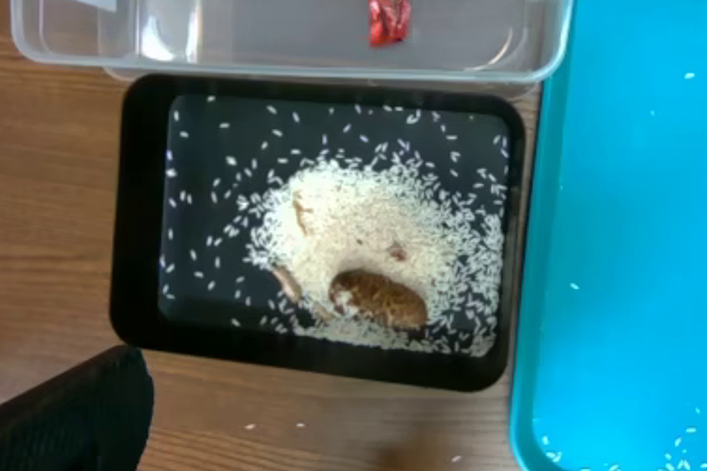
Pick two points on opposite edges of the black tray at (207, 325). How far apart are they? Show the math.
Physical span ≈ 27.0 cm
Opposite edges: (117, 218), (518, 245)
Span in the image = √((518 − 117)² + (245 − 218)²) = 402 px
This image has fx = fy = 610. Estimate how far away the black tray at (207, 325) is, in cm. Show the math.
Depth = focal length × physical span / span in the image = 610 × 27.0 / 402 = 41.0 cm
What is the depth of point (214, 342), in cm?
43.2
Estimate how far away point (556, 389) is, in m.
0.410
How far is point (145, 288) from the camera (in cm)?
43.3
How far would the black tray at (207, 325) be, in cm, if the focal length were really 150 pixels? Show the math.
Depth = focal length × physical span / span in the image = 150 × 27.0 / 402 = 10.1 cm
